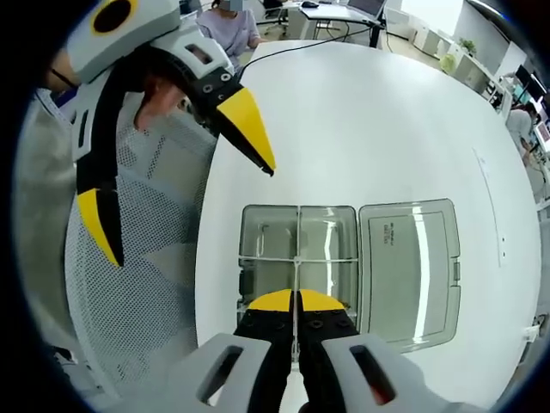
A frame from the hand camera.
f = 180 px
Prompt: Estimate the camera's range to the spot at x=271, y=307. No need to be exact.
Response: 8 centimetres.

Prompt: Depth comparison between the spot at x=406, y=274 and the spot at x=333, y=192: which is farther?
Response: The spot at x=333, y=192.

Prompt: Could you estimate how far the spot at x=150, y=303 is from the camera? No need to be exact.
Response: 17 centimetres.

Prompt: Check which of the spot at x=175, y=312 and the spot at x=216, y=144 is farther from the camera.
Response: The spot at x=216, y=144.

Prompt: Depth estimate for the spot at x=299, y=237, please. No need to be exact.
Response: 21 centimetres.

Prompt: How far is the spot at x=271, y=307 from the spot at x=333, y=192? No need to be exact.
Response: 18 centimetres.

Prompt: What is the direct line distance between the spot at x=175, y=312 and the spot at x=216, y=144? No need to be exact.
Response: 27 centimetres.

